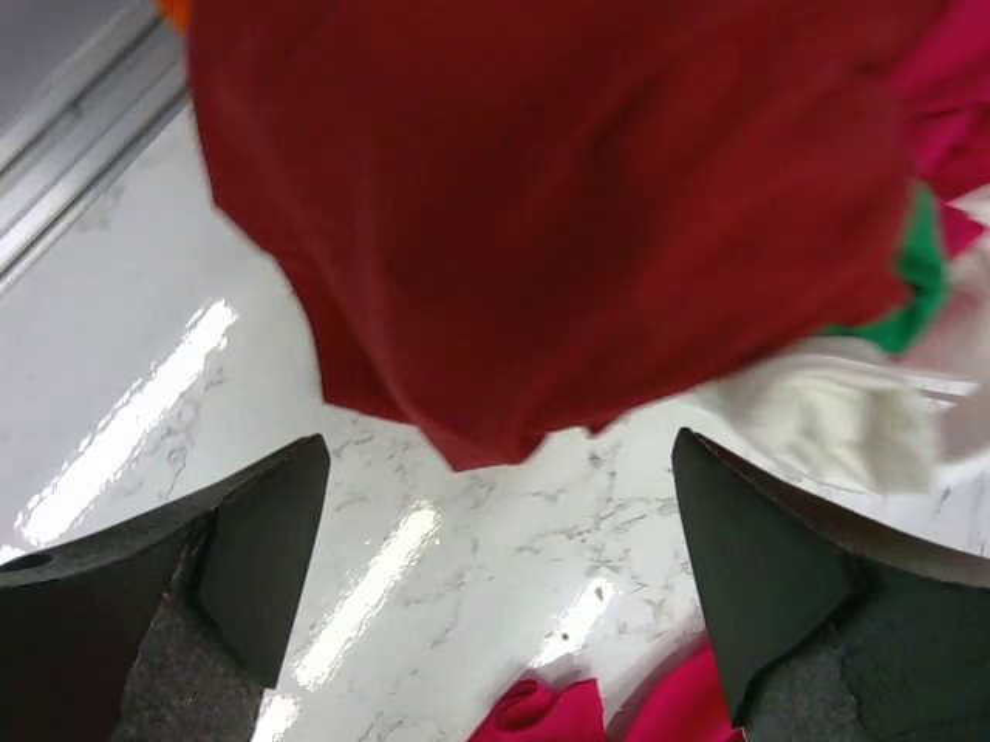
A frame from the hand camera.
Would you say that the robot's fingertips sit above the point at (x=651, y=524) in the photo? yes
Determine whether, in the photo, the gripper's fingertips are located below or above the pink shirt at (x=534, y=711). above
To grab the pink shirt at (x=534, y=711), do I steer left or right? right
